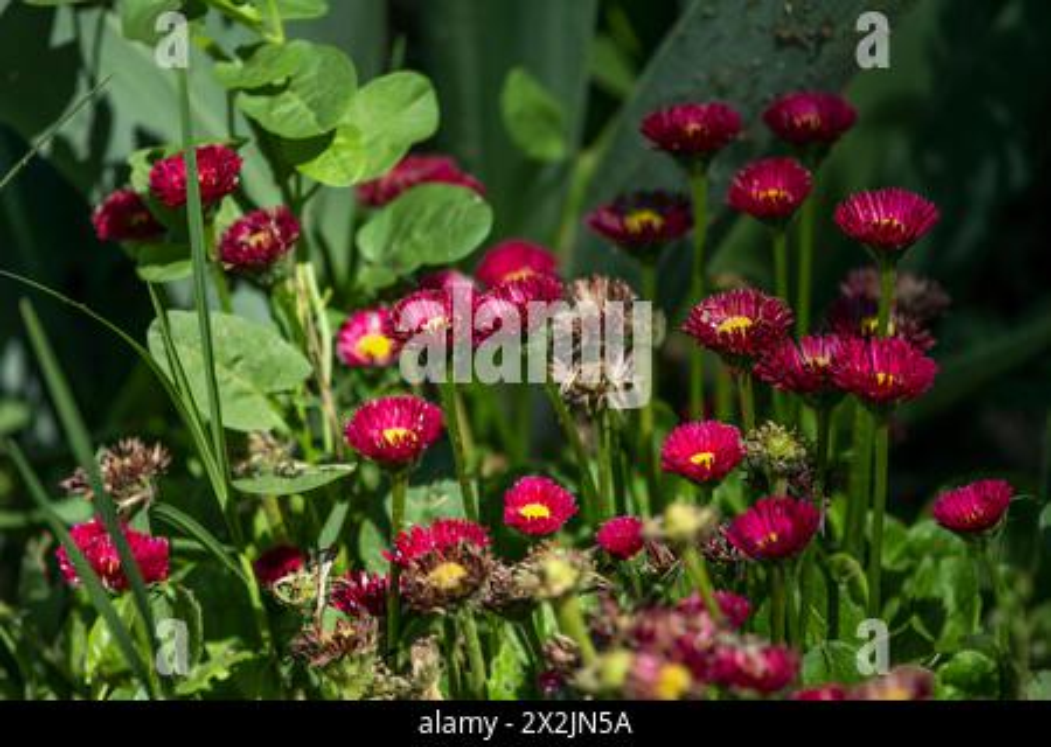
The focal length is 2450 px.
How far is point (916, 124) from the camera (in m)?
0.79
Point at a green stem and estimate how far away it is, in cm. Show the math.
Location: (699, 290)
Opposite edges: (697, 419), (699, 169)
Span in the image = sqrt((699 - 697)**2 + (419 - 169)**2) = 250 px
True span ~ 6.7 cm
Distance from the camera = focal length * true span / span in the image = 2450 * 6.7 / 250 = 65.7 cm
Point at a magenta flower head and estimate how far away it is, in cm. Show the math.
Location: (414, 178)
Opposite edges: (358, 190), (475, 178)
Span in the image = sqrt((475 - 358)**2 + (190 - 178)**2) = 118 px
True span ~ 3.3 cm
Distance from the camera = focal length * true span / span in the image = 2450 * 3.3 / 118 = 68.5 cm
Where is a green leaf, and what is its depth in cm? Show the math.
Location: (234, 367)
Opposite edges: (152, 323), (288, 391)
Span in the image = sqrt((288 - 152)**2 + (391 - 323)**2) = 152 px
True span ~ 3.8 cm
Distance from the camera = focal length * true span / span in the image = 2450 * 3.8 / 152 = 61.2 cm
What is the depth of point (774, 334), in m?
0.56
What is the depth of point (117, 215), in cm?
63.7
